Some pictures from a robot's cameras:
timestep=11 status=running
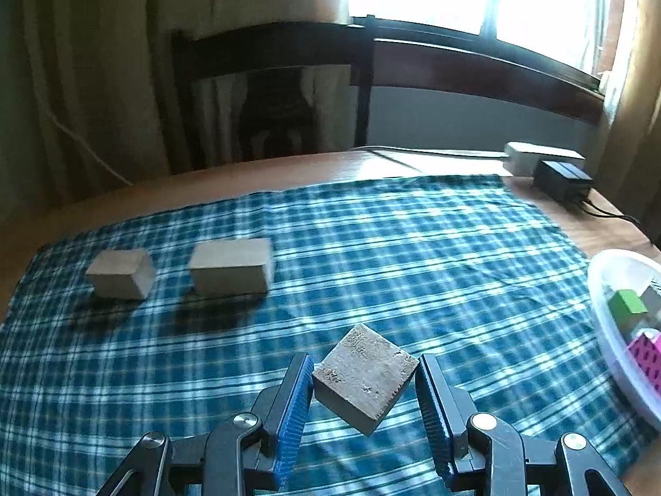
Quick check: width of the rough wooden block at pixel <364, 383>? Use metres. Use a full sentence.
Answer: The real-world width of the rough wooden block at pixel <364, 383> is close to 0.030 m.
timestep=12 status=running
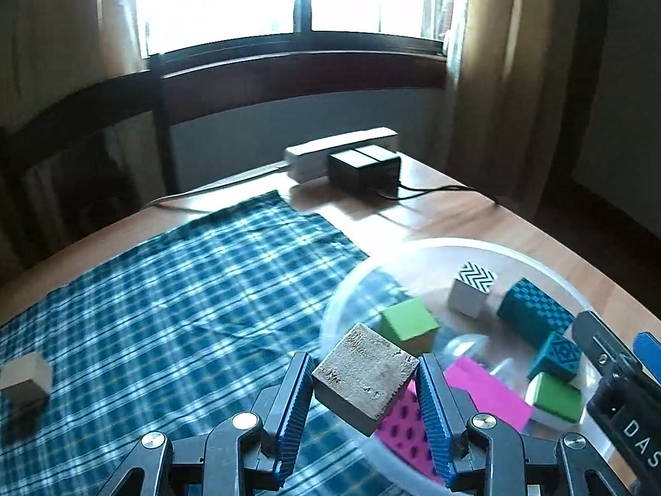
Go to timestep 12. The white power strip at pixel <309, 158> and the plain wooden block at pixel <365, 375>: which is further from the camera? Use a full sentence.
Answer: When the white power strip at pixel <309, 158> and the plain wooden block at pixel <365, 375> are compared by camera distance, the farther is the white power strip.
